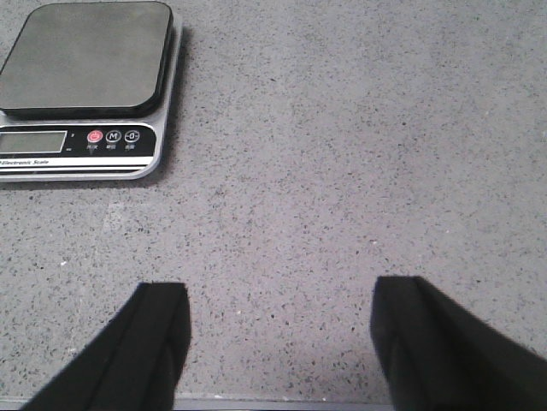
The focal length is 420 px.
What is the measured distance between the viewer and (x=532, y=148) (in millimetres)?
349

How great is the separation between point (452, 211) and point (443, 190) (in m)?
0.019

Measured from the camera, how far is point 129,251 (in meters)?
0.304

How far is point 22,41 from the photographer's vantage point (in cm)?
38.0

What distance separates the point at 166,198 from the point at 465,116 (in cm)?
26.4

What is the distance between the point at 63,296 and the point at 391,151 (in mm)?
270

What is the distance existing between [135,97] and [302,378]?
243 millimetres

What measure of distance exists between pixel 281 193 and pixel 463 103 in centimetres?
19.0

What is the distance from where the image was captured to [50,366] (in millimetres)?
262

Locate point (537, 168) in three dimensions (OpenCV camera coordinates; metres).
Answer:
(0.212, -0.022, 0.338)

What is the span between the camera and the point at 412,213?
317 mm

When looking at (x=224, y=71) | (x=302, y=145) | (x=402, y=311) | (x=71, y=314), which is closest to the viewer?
(x=402, y=311)

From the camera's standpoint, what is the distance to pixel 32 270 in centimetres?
29.8

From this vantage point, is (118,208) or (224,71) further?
(224,71)

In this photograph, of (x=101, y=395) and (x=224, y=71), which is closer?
(x=101, y=395)

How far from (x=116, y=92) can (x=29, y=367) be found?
0.207 meters

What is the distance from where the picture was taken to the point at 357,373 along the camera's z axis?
0.841 feet

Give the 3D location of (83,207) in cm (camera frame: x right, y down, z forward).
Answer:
(-14.4, 0.9, 32.5)

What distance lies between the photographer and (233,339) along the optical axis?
269 millimetres

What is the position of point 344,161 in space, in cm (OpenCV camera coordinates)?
(6.1, -2.8, 34.5)

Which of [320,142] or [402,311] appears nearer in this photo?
[402,311]

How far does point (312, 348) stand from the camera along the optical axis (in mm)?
265

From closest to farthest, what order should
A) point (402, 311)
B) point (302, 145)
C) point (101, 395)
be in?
1. point (101, 395)
2. point (402, 311)
3. point (302, 145)
